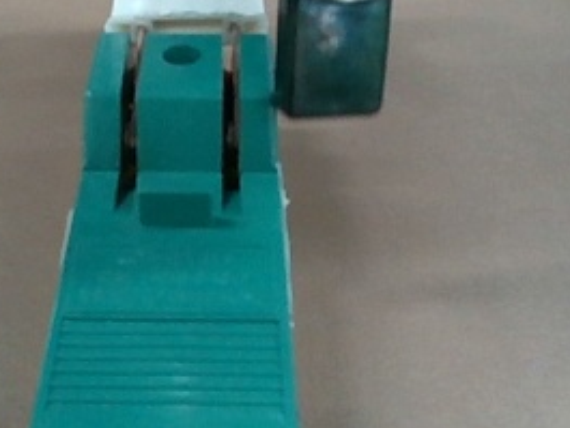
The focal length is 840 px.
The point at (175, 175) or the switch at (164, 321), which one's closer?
The switch at (164, 321)
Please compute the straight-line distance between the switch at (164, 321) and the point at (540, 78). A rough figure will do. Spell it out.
Eighteen centimetres
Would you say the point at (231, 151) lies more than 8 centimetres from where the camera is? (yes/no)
Yes
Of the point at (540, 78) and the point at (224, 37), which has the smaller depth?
The point at (224, 37)
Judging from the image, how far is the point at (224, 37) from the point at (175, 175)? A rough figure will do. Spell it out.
Four centimetres
